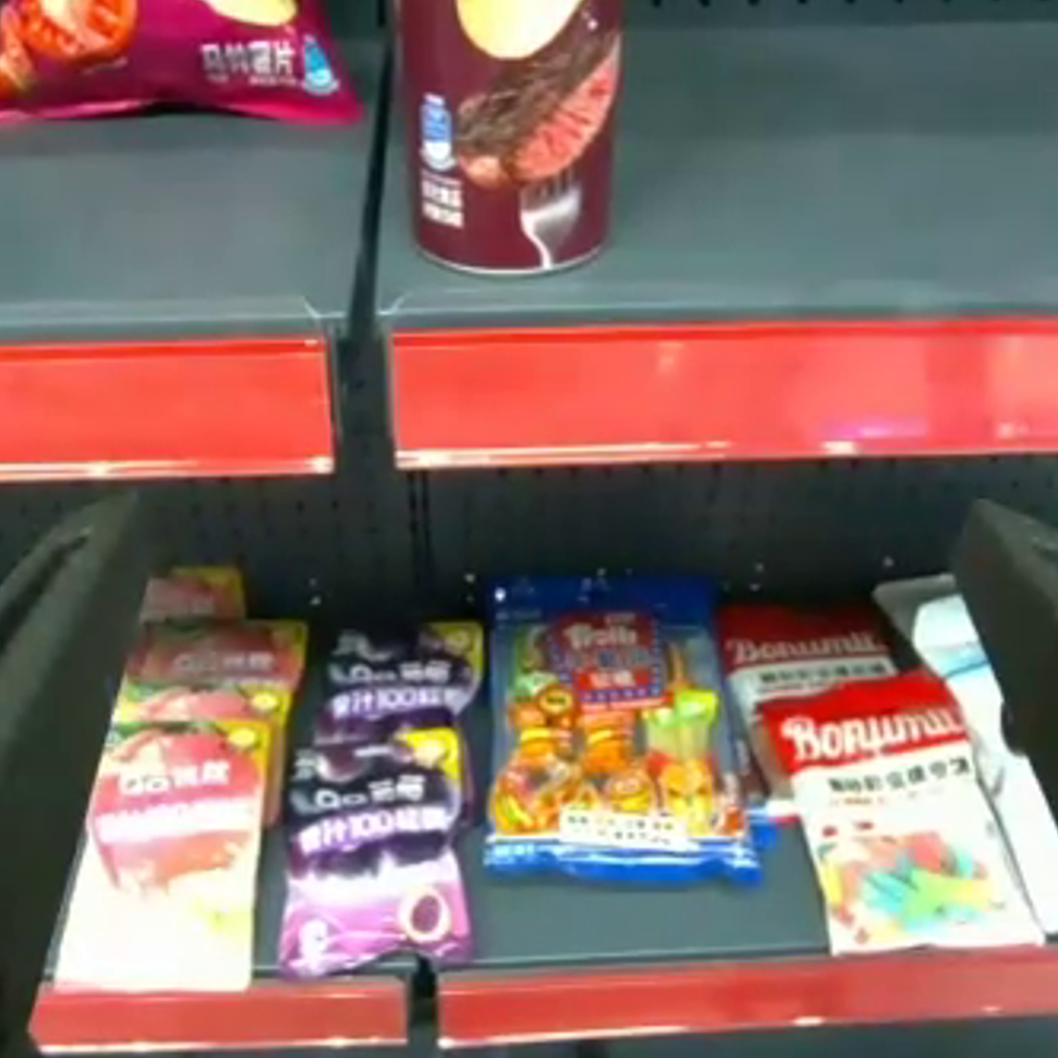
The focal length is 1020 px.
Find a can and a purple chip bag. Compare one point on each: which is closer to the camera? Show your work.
Can: pixel (506, 52), depth ≈ 27.5 cm
Purple chip bag: pixel (373, 805), depth ≈ 63.8 cm
Compare the depths: 27.5 < 63.8
Closer: can
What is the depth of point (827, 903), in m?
0.60
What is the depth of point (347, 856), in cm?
61.1
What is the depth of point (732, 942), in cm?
58.8
